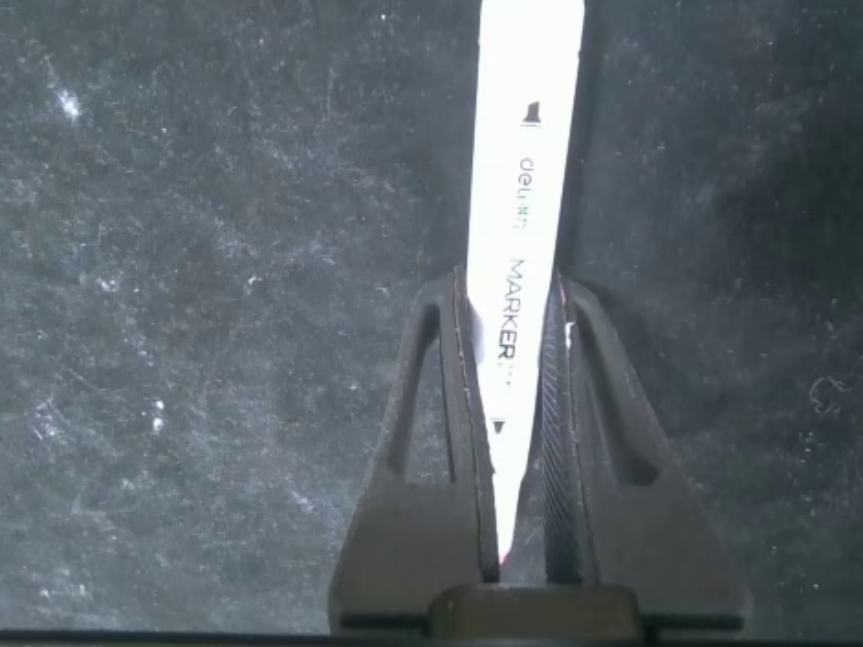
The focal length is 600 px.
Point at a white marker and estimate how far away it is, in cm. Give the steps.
Position in the image: (512, 215)
Endpoints: (467, 267), (549, 273)
Size in the image = √((549 − 467)² + (273 − 267)²) = 82 px
Real size ≈ 1.5 cm
Depth = focal length × real size ÷ size in the image = 600 × 1.5 ÷ 82 = 11.0 cm
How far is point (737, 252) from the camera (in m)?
0.114
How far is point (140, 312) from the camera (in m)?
0.131
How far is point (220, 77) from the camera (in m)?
0.105
